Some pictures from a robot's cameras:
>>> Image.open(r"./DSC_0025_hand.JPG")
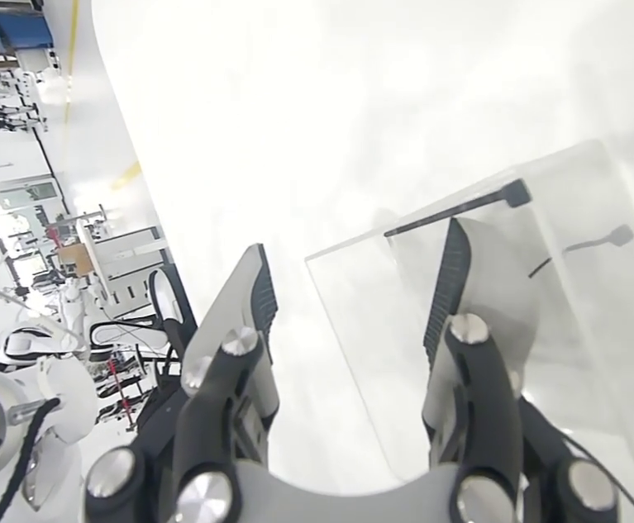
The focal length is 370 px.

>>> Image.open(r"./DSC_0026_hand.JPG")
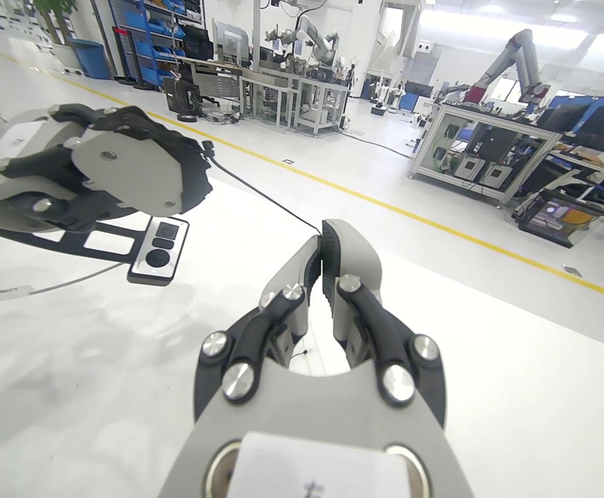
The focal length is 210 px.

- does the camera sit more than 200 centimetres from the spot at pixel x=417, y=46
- yes
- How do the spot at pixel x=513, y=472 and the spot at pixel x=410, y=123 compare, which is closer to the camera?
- the spot at pixel x=513, y=472
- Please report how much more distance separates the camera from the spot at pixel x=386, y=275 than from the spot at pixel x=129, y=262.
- 20.8 centimetres
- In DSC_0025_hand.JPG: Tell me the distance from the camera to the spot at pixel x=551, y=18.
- 8.4 centimetres
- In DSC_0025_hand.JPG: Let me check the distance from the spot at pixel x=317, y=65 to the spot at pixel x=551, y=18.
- 9.8 centimetres
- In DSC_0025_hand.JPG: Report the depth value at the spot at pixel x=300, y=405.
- 31.0 centimetres
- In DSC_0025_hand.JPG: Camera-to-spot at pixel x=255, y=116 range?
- 21.7 centimetres
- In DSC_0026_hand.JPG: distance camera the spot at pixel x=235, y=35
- 333.5 centimetres
